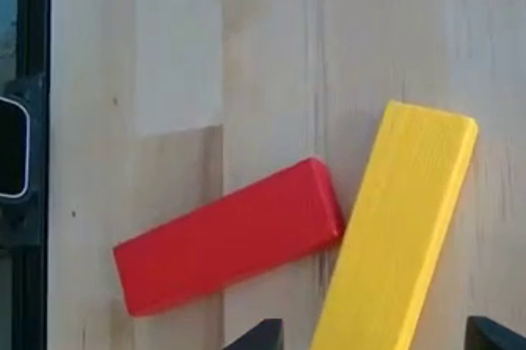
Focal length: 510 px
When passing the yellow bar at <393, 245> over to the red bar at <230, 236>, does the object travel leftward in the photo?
Yes
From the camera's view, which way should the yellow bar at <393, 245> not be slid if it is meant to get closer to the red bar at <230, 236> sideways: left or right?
Right
